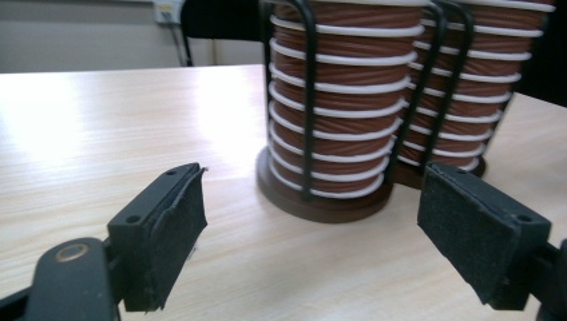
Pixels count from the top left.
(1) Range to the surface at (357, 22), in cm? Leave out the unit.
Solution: 13.8
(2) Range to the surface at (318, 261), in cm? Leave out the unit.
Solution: 16.5
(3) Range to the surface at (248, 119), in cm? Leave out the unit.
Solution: 32.5
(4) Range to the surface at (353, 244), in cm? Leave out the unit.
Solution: 17.9
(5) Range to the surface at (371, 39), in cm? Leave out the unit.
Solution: 14.4
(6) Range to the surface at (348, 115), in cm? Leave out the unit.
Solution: 16.2
